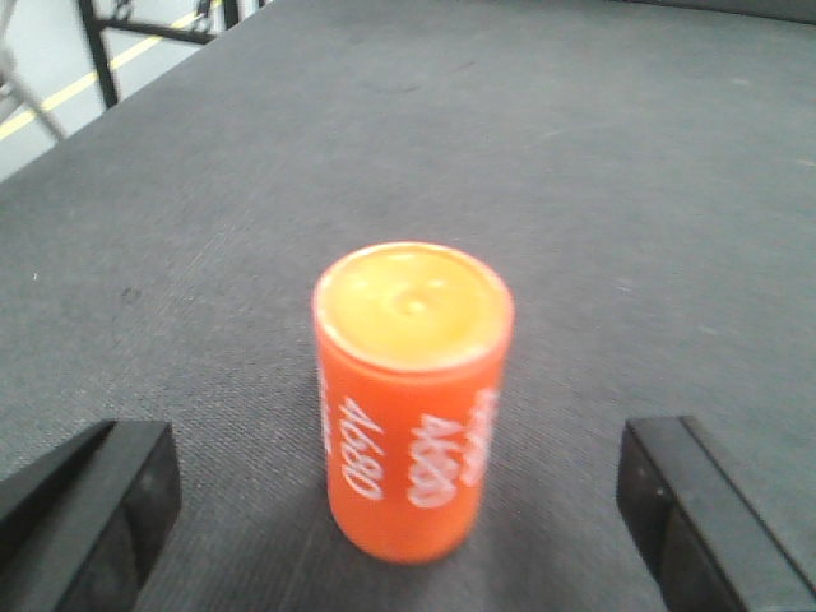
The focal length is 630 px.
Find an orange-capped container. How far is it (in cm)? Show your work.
Position in the image: (415, 315)
Edge pixels: (321, 402), (495, 402)
Apparent span = 495 - 321 = 174 px
Physical span: about 3.9 cm
Depth = focal length * physical span / apparent span = 630 * 3.9 / 174 = 14.1 cm
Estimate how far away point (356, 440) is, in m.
0.138
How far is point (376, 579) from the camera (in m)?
0.166
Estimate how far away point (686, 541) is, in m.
0.085
